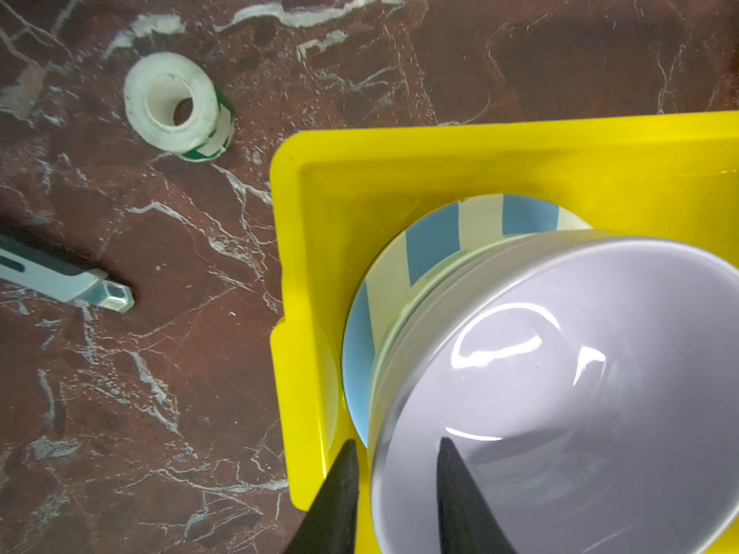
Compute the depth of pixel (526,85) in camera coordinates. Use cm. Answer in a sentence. Pixel (526,85) sits 22.9 cm from the camera.
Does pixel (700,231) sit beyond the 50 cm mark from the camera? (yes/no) No.
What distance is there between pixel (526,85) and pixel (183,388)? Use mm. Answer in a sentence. The Euclidean distance from pixel (526,85) to pixel (183,388) measures 342 mm.
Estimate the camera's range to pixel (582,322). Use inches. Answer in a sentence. Pixel (582,322) lies at roughly 5.5 in from the camera.
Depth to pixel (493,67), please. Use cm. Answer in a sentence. Relative to the camera, pixel (493,67) sits at a depth of 22.8 cm.
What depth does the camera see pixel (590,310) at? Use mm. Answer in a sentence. From the lens, pixel (590,310) is about 135 mm away.
